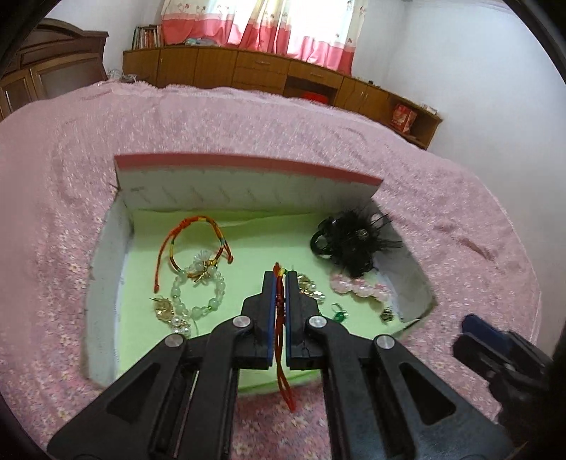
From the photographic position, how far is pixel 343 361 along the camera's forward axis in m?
0.058

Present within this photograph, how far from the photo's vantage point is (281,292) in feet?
0.370

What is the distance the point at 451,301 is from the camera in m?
0.210

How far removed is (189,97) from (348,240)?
2.676 ft

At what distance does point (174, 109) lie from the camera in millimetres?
408

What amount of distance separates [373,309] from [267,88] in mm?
2145

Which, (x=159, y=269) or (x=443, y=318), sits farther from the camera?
(x=443, y=318)

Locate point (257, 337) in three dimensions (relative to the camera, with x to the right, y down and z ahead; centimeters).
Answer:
(-0.8, 4.2, 7.4)

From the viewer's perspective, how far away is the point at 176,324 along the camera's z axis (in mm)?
138

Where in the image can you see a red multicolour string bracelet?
[279, 356]

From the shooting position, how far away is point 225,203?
20.4cm

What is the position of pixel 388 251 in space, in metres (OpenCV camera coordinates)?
(0.126, 0.029, 0.229)

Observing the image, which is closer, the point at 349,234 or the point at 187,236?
the point at 187,236

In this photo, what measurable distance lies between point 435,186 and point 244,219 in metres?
0.489

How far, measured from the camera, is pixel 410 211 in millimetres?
349

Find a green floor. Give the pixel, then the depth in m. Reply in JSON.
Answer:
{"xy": [247, 247], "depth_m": 0.211}

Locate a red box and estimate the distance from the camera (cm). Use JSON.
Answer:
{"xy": [244, 163], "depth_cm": 17.6}

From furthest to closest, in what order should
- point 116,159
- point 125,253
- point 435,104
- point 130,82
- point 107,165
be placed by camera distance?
point 435,104 > point 130,82 > point 107,165 > point 125,253 > point 116,159

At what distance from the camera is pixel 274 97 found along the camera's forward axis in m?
1.006

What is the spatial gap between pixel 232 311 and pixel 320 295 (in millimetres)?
81

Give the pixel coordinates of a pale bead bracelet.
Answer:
(198, 289)

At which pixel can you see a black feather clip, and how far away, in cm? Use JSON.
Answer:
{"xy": [353, 243], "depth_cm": 20.8}
